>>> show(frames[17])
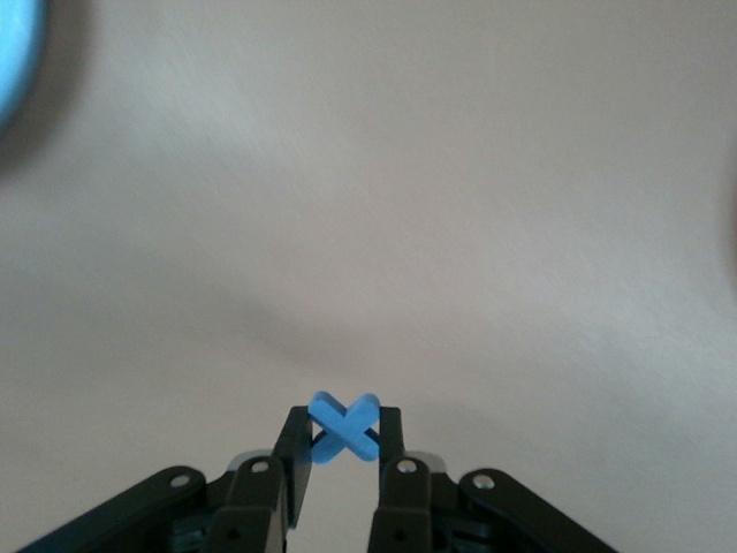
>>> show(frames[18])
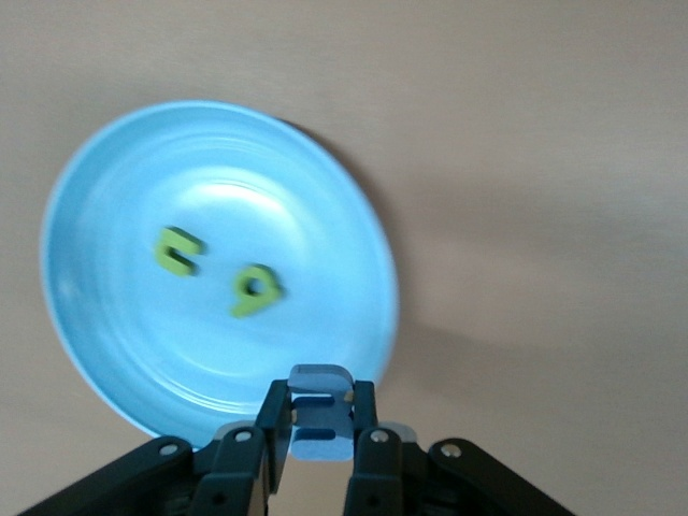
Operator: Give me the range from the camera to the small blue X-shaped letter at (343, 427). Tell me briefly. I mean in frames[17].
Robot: Roughly 15.0 cm from the viewpoint.
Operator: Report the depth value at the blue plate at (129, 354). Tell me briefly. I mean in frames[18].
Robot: Depth: 25.8 cm.
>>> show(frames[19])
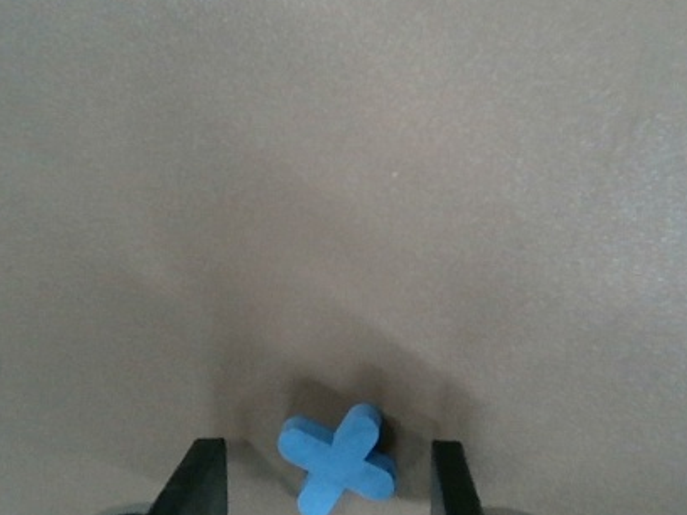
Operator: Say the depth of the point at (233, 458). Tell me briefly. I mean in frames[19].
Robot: 16.1 cm or so.
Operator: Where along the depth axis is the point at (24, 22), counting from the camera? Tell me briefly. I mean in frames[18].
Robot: The camera is 22.8 cm from the point at (24, 22).
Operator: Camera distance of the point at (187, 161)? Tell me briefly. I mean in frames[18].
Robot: It's about 22.5 cm away.
